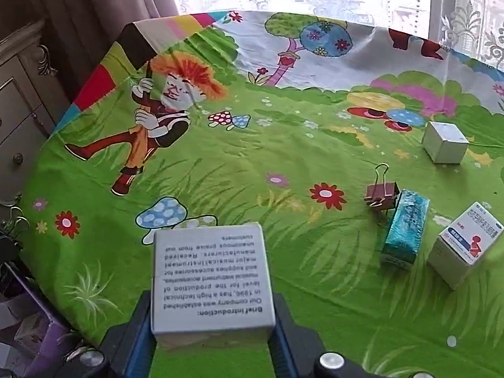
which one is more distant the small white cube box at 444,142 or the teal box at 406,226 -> The small white cube box, I'd say.
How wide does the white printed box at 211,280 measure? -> About 0.040 metres, judging by the image.
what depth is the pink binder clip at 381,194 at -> Approximately 0.271 metres.
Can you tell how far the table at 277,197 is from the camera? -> Approximately 0.321 metres.
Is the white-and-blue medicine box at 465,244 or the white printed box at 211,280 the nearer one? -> Closer: the white printed box
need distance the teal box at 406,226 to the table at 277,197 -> Roughly 0.134 metres in a straight line.
